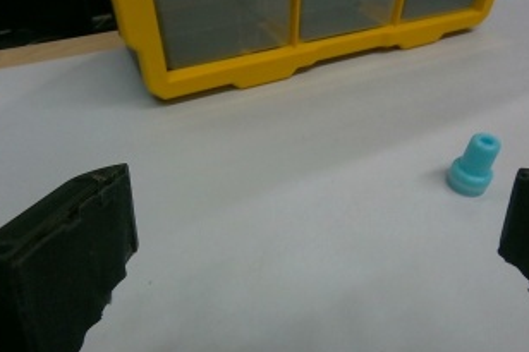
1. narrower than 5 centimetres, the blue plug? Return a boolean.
True
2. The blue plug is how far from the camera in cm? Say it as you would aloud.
Twenty-four centimetres
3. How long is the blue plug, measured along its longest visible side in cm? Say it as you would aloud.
Four centimetres
